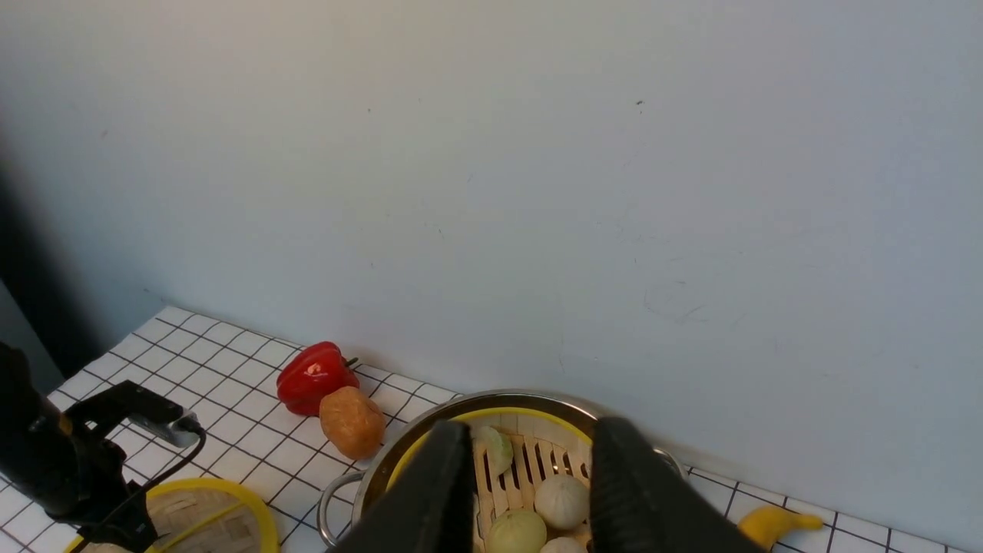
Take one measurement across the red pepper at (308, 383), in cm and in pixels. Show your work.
Real size ≈ 8.6 cm
Edge pixels: (282, 401), (344, 359)
Size in pixels = sqrt((344 - 282)^2 + (401 - 359)^2) = 75 px
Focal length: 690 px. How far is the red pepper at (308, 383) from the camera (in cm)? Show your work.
Distance = focal length * real size / size in pixels = 690 * 8.6 / 75 = 79.1 cm
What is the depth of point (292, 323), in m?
0.945
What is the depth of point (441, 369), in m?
0.854
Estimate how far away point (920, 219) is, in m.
0.498
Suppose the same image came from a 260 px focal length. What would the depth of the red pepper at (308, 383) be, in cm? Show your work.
Distance = focal length * real size / size in pixels = 260 * 8.6 / 75 = 29.8 cm
